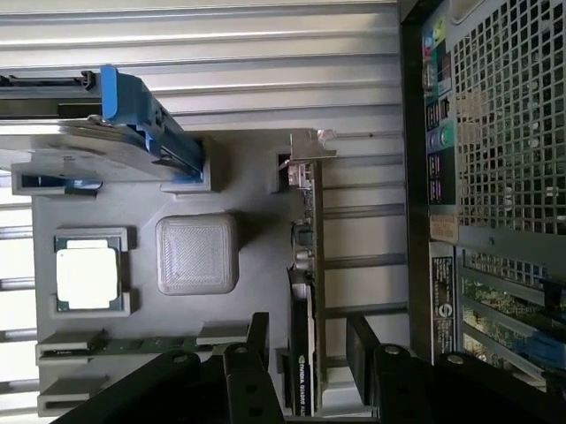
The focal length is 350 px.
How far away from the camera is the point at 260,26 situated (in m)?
0.268

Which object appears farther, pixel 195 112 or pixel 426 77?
pixel 195 112

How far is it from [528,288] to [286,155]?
0.491 ft

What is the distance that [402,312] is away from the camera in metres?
0.275

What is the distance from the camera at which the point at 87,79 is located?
111 mm

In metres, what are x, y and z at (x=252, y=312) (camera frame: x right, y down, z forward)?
(-0.023, 0.074, 0.266)

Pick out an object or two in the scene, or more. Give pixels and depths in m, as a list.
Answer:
- gpu (305, 256): 0.197 m

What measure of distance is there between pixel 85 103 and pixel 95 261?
6.53 inches

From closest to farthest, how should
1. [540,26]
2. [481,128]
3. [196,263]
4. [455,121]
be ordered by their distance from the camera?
[196,263] → [540,26] → [481,128] → [455,121]

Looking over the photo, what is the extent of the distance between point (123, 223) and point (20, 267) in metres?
0.089

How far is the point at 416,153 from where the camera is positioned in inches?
10.03

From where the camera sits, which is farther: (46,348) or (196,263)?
(46,348)

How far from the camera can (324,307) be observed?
0.879 feet

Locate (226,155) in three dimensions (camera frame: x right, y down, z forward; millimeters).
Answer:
(-42, -46, 262)

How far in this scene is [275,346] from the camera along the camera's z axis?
0.880 ft

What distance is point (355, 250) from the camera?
27.4cm

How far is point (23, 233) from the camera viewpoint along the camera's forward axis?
0.265 metres

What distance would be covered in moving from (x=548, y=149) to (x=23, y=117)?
0.200 meters
